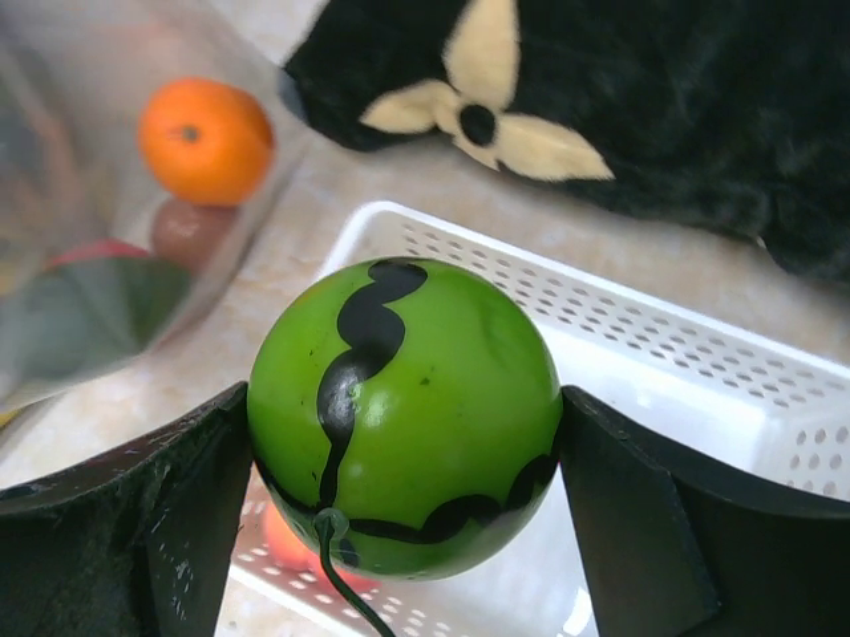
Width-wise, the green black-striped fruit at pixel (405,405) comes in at 73 mm.
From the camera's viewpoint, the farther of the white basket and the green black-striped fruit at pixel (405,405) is the white basket.
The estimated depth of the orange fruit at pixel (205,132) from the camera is 287 mm.
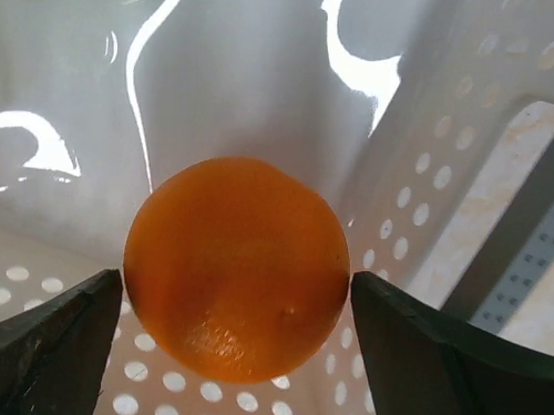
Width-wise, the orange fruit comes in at 71 mm.
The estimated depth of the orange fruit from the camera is 123 mm.
